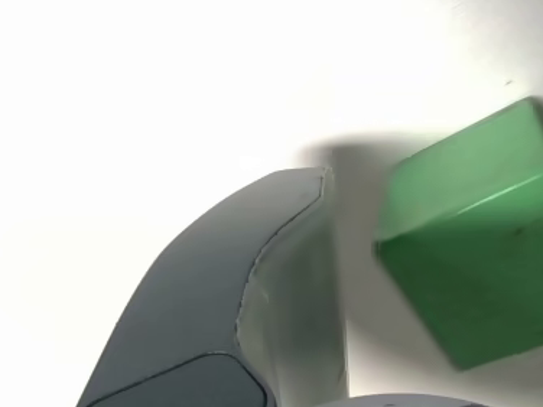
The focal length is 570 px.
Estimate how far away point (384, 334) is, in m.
0.18
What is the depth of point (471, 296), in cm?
11.7
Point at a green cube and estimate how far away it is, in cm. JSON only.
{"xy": [487, 246], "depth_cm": 11.2}
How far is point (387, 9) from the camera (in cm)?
13.2
